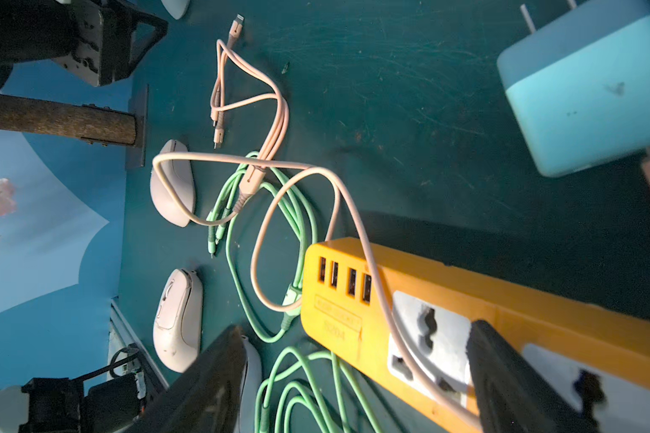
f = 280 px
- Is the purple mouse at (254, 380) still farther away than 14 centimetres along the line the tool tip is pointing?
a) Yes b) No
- b) No
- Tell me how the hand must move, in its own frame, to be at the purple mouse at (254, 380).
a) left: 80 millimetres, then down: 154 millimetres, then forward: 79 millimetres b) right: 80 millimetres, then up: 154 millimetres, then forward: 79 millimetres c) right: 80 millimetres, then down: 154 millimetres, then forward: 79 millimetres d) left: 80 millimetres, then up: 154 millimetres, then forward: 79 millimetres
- a) left: 80 millimetres, then down: 154 millimetres, then forward: 79 millimetres
